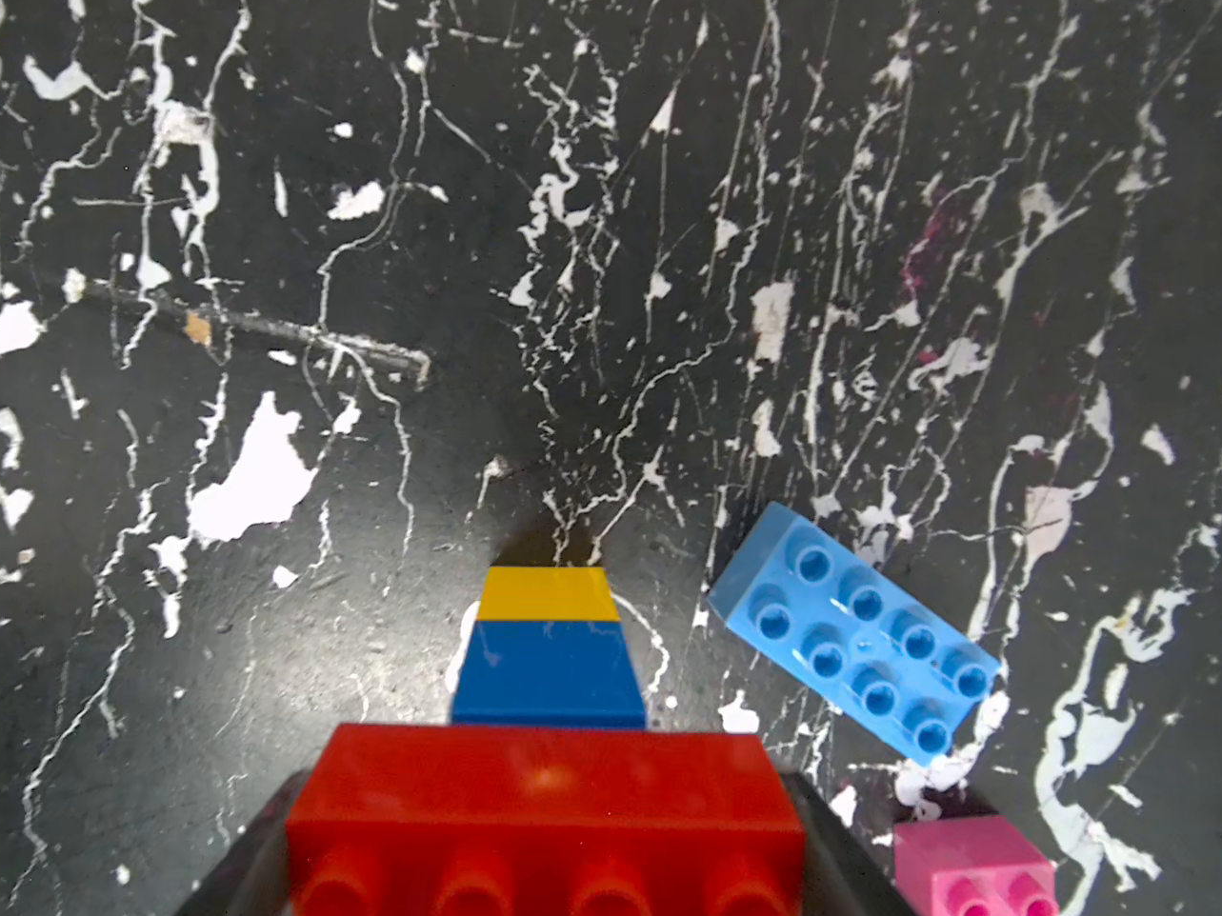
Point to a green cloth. No green cloth in view, so I can't say.
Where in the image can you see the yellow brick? (549, 589)
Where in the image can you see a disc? I can't find the disc in this picture.
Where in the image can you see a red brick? (534, 780)
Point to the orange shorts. I can't tell, because I don't see any orange shorts.
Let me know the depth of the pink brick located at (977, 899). around 16.2 cm
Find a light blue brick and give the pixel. (853, 632)
